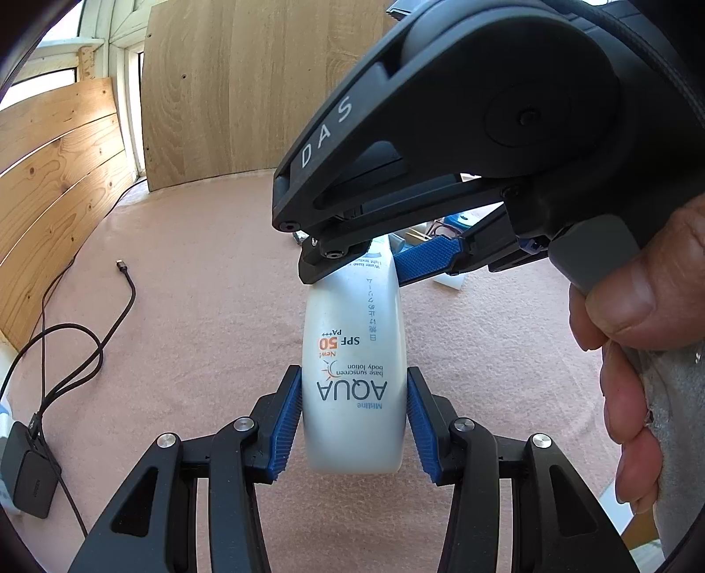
I'd like the distance from the camera to the white AQUA sunscreen bottle near column 353, row 388. Use mm.
=> 99
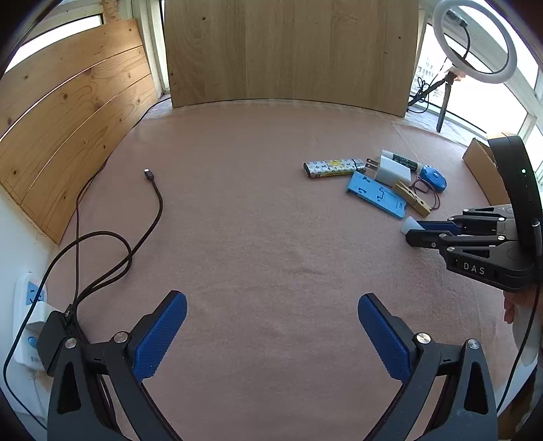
I'd like the distance from the camera to the point at column 294, row 405. Use mm.
=> 116
